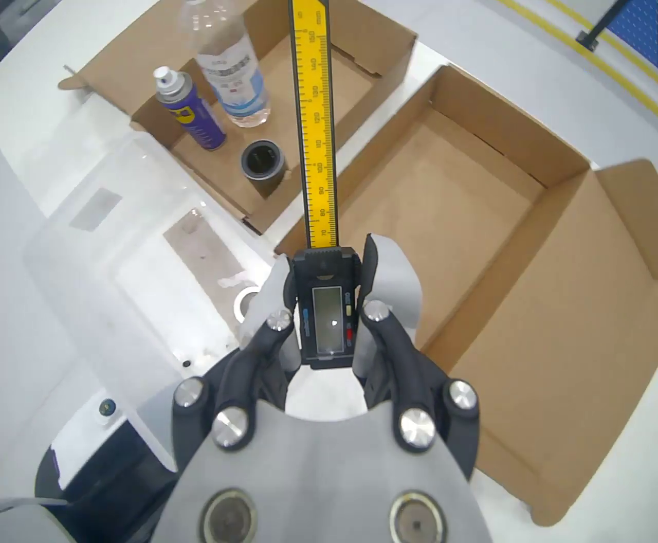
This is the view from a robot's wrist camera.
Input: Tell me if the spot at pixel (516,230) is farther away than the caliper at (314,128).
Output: Yes
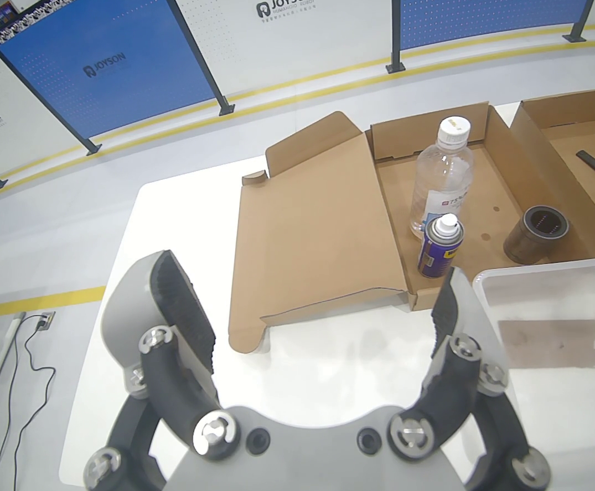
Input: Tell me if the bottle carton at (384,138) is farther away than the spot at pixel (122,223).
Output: No
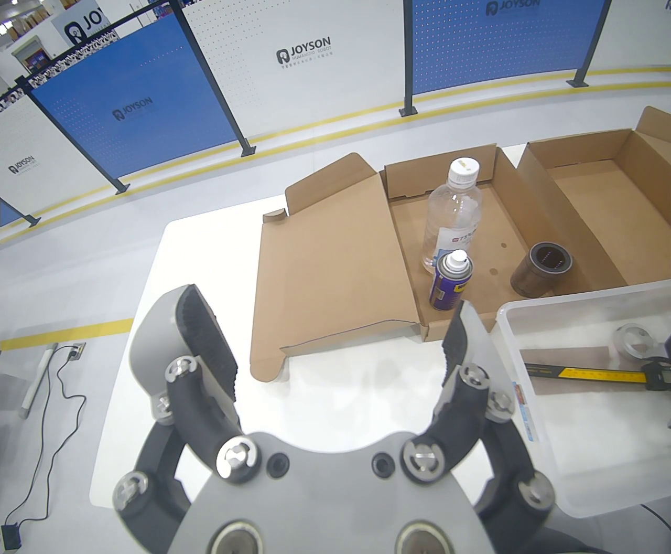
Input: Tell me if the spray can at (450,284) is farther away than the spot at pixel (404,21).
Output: No
